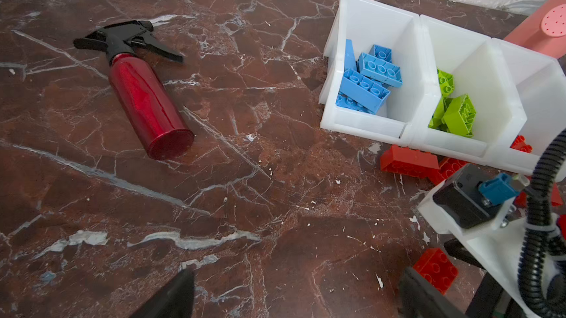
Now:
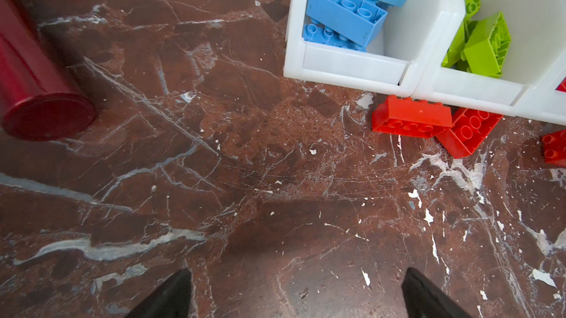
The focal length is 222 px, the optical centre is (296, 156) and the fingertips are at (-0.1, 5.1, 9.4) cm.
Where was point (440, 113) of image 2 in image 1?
[430, 159]
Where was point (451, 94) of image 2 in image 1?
[436, 146]
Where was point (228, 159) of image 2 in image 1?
[277, 183]
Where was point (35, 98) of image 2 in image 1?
[171, 131]
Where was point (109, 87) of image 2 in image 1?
[199, 127]
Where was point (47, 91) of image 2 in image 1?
[174, 127]
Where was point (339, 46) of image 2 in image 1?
[357, 110]
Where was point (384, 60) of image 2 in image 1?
[389, 121]
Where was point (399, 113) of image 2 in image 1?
[400, 157]
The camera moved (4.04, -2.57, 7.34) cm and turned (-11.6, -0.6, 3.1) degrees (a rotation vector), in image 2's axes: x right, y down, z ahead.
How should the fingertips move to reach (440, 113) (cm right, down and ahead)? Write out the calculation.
Match in image 1: (430, 159)
Lens distortion: small
Corrected for the turn = (430, 159) rotated by (11.6, 0.6, -3.1) degrees = (435, 106)
Shift in y = 106 - 113 = -7 px, too small to triangulate
Estimated depth ≈ 20.4 cm
Right of the camera ≈ 13.3 cm
Down from the camera ≈ -3.7 cm
Offset = (right, down, depth) - fingertips = (13.3, -3.7, 20.4) - (-0.1, 5.1, 9.4) = (13.4, -8.8, 11.0) cm
Would closing now pinch that exact spot? no
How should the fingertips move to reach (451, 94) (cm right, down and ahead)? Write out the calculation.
Match in image 1: (436, 146)
Lens distortion: small
Corrected for the turn = (436, 146) rotated by (11.6, 0.6, -3.1) degrees = (442, 92)
Shift in x = 442 - 451 = -9 px, too small to triangulate
Estimated depth ≈ 20.7 cm
Right of the camera ≈ 14.5 cm
Down from the camera ≈ -5.5 cm
Offset = (right, down, depth) - fingertips = (14.5, -5.5, 20.7) - (-0.1, 5.1, 9.4) = (14.6, -10.6, 11.3) cm
Would closing now pinch that exact spot? no
